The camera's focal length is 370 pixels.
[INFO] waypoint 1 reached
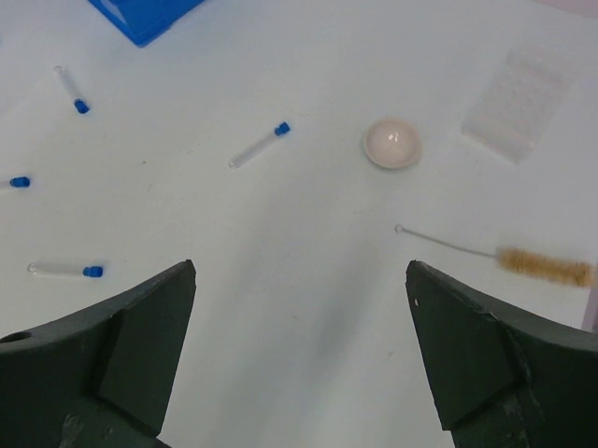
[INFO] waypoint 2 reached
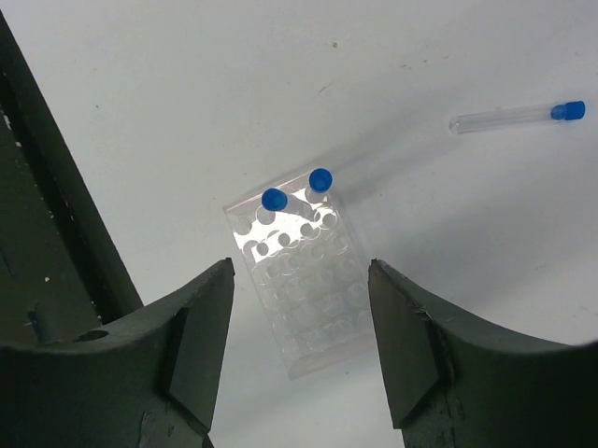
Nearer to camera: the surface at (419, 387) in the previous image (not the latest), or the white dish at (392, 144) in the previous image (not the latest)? The surface at (419, 387) in the previous image (not the latest).
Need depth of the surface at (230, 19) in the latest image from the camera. Roughly 12 inches.
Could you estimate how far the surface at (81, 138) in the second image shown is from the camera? Roughly 13 inches.
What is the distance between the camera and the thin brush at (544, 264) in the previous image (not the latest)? Roughly 15 inches.
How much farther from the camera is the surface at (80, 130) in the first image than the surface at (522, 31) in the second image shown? 8 inches.
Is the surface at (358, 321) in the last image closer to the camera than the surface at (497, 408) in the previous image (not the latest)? No.
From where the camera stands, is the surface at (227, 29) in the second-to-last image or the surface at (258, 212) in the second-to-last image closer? The surface at (258, 212) in the second-to-last image.
